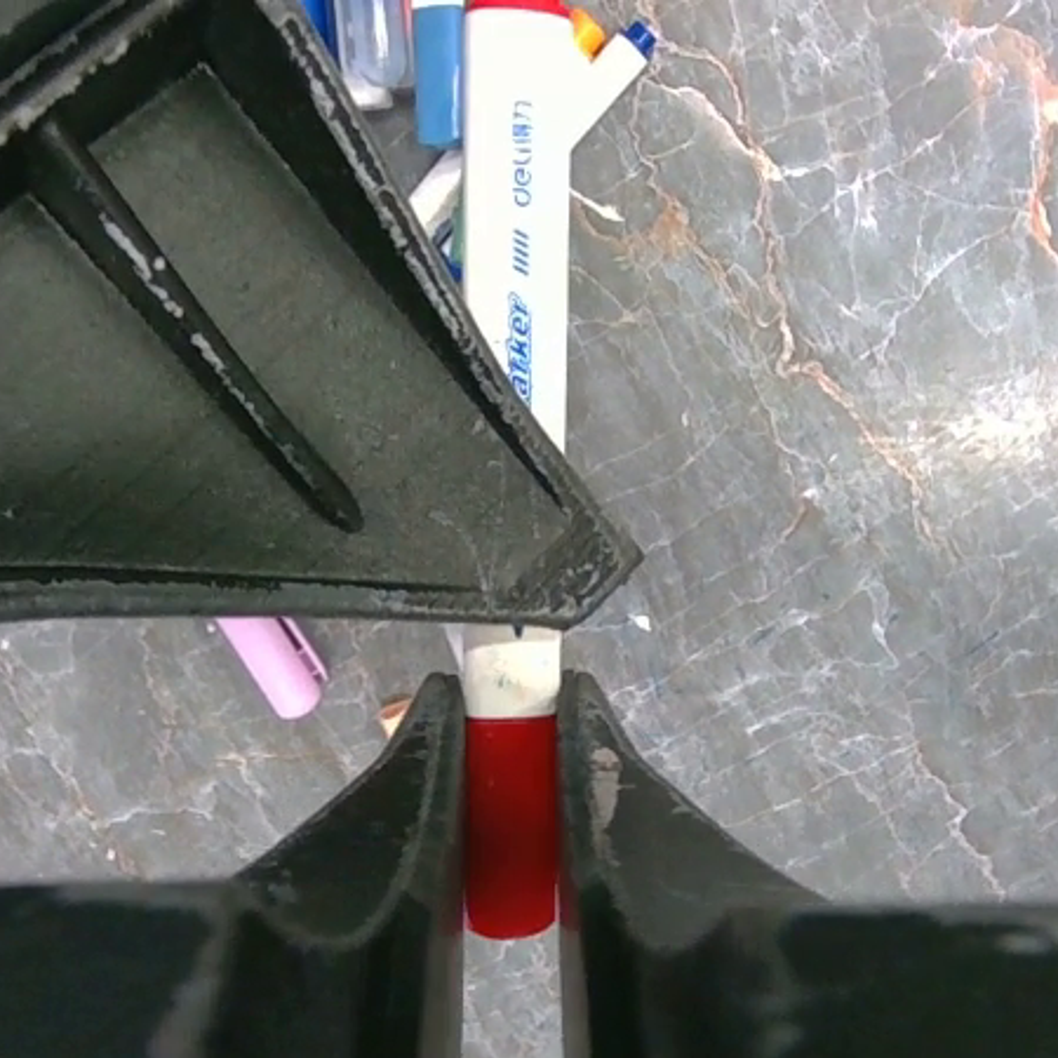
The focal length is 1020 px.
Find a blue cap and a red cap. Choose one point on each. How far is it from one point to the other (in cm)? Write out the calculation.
Blue cap: at (433, 76), depth: about 23.6 cm
Red cap: at (509, 746), depth: about 12.5 cm
Difference across the image: about 13.8 cm
Depth difference = 23.6 - 12.5 = 11.1 cm
Total distance = sqrt(difference across the image^2 + depth difference^2) = sqrt(13.8^2 + 11.1^2) = 17.7 cm
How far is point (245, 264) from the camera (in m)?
0.102
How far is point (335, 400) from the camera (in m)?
0.109
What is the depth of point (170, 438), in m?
0.101
